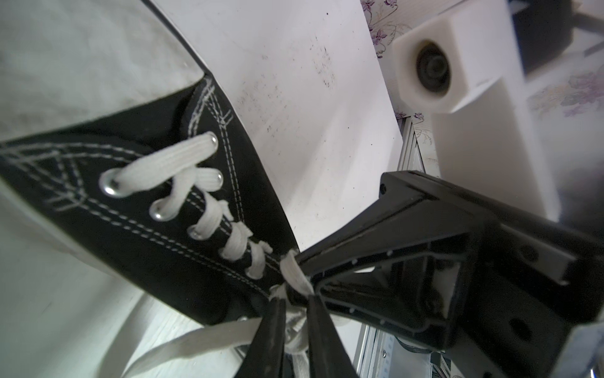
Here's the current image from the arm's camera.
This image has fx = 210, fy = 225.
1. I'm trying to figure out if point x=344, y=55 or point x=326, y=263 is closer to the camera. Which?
Point x=326, y=263.
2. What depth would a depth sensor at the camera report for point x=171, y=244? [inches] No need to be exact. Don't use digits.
Three inches.
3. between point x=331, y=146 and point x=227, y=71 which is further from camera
Point x=331, y=146.
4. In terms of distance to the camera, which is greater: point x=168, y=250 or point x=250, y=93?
Point x=250, y=93.
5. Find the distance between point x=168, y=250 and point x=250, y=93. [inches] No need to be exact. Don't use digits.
Four inches.
